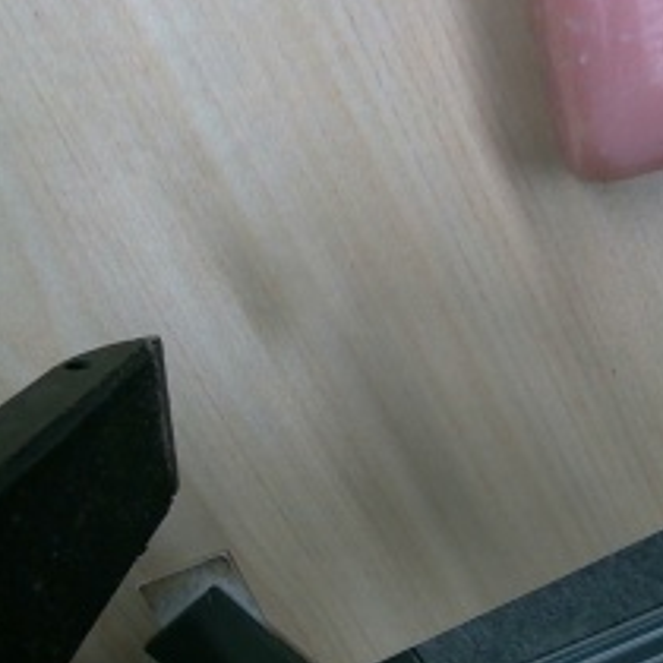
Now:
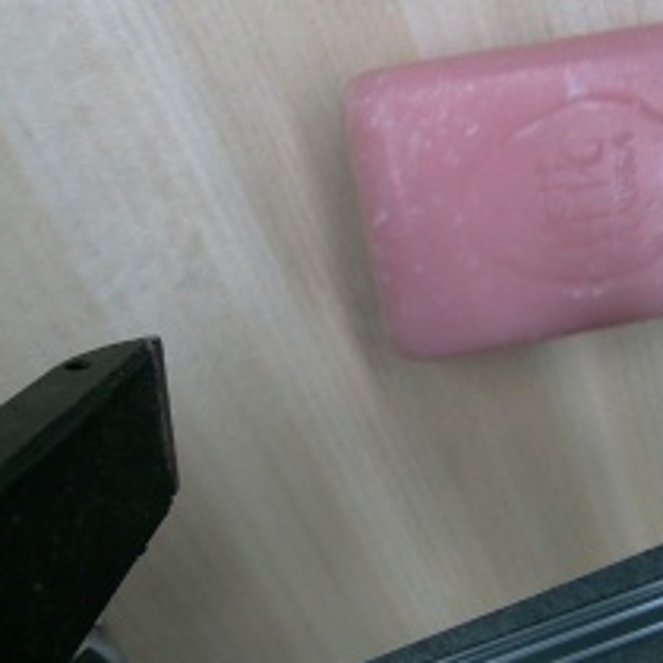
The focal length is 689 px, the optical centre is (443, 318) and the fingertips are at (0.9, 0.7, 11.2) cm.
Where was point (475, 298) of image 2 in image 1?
out of view
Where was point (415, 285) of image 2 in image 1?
[620, 63]
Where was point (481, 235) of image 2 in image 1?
out of view
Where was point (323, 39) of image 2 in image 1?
out of view
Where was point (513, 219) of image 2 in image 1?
out of view
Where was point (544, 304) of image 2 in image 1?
out of view
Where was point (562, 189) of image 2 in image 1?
out of view
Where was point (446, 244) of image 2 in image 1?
[658, 5]
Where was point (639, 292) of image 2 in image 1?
out of view
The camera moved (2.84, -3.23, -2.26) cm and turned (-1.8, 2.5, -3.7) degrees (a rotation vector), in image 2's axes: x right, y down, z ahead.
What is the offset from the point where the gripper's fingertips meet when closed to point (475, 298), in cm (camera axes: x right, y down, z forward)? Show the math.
Same point in image 1: out of view, so can't triangulate
Depth by eye: about 12.2 cm
Right of the camera = (x - centre x) * depth / focal length = (475 - 443) * 12.2 / 689 = 0.6 cm
Down from the camera = (y - centre y) * depth / focal length = (298 - 318) * 12.2 / 689 = -0.4 cm
From the fingertips = (right, down, depth) - fingertips = (0.6, -0.4, 12.2) - (0.9, 0.7, 11.2) = (-0.3, -1.1, 1.0) cm
Is that point where the fingertips would close? maybe
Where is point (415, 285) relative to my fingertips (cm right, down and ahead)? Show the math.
Same point in image 1: (620, 63)
Lens distortion: small
Without the rotation = (620, 63) rotated by (1.8, -2.5, 3.7) degrees = (607, 52)
Disparity in y = 52 - 285 = -233 px
Pixels from centre = 52 - 318 = -266 px
Depth = (focal length * move down - pixels from centre * move ahead) / disparity = (689 * (-3.23) - (-266) * (-2.26)) / (-233) = (-2225.47 - 601.16) / (-233) = -2826.63 / (-233) = 12.1 cm
Right of the camera = (x - centre x) * depth / focal length = (415 - 443) * 12.1 / 689 = -0.5 cm
Down from the camera = (y - centre y) * depth / focal length = (285 - 318) * 12.1 / 689 = -0.6 cm
From the fingertips = (right, down, depth) - fingertips = (-0.5, -0.6, 12.1) - (0.9, 0.7, 11.2) = (-1.4, -1.3, 0.9) cm
Is that point where the fingertips would close? maybe
